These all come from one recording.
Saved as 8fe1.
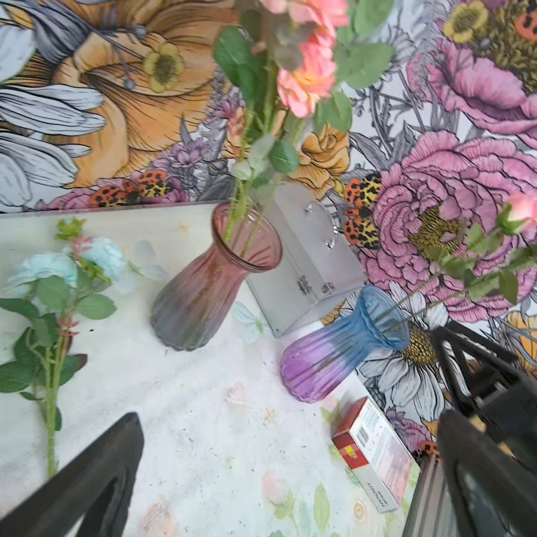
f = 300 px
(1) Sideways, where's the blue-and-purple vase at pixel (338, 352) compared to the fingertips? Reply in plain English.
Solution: Estimate: 7 cm right.
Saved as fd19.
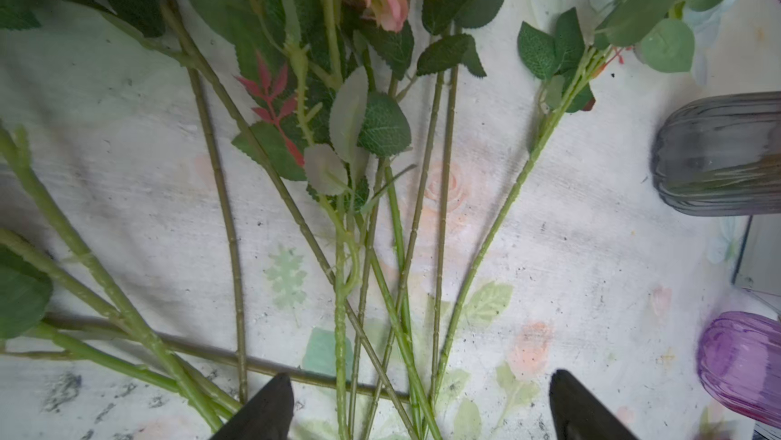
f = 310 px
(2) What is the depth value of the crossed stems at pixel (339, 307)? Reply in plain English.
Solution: The depth is 17 cm.
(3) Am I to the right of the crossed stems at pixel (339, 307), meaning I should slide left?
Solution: Yes.
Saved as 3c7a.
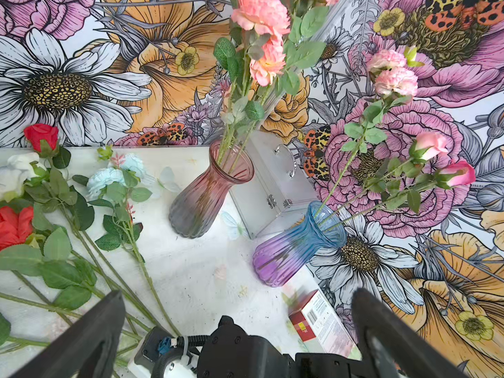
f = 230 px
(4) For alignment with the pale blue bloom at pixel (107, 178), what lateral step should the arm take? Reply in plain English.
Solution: Approximately 26 cm left.
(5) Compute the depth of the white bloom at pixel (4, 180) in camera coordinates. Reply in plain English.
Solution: It's roughly 36 cm from the lens.
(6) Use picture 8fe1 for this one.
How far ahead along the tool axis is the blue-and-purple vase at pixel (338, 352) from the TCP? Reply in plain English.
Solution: 30 cm from the fingertips.
